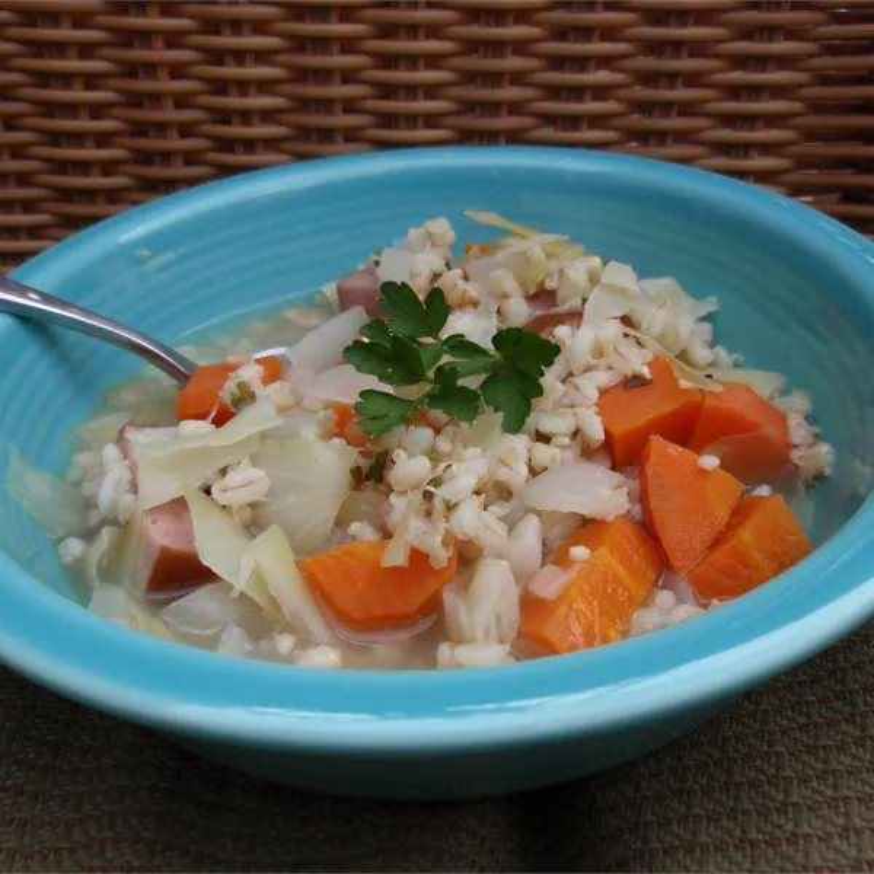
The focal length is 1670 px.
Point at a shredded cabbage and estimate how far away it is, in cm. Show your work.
Position in the image: (198, 455)
Opposite edges: (137, 487), (277, 414)
Size in pixels = √((277 - 137)² + (487 - 414)²) = 158 px
Actual size ≈ 2.8 cm
Distance from the camera = focal length × actual size / size in pixels = 1670 × 2.8 / 158 = 29.6 cm
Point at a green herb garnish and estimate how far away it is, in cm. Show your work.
Position in the image: (443, 364)
Opposite edges: (344, 350), (539, 379)
Size in pixels = √((539 - 344)² + (379 - 350)²) = 197 px
Actual size ≈ 3.6 cm
Distance from the camera = focal length × actual size / size in pixels = 1670 × 3.6 / 197 = 30.5 cm
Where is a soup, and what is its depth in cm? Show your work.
Position in the image: (439, 465)
Opposite edges: (31, 512), (812, 424)
Size in pixels = √((812 - 31)² + (512 - 424)²) = 786 px
Actual size ≈ 14.1 cm
Distance from the camera = focal length × actual size / size in pixels = 1670 × 14.1 / 786 = 30.0 cm
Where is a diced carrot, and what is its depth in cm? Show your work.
Position in the image: (376, 586)
Opposite edges: (302, 573), (439, 592)
Size in pixels = √((439 - 302)² + (592 - 573)²) = 138 px
Actual size ≈ 2.3 cm
Distance from the camera = focal length × actual size / size in pixels = 1670 × 2.3 / 138 = 27.8 cm
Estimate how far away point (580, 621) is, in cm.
27.3
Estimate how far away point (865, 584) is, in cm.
24.9
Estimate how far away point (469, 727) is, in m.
0.230
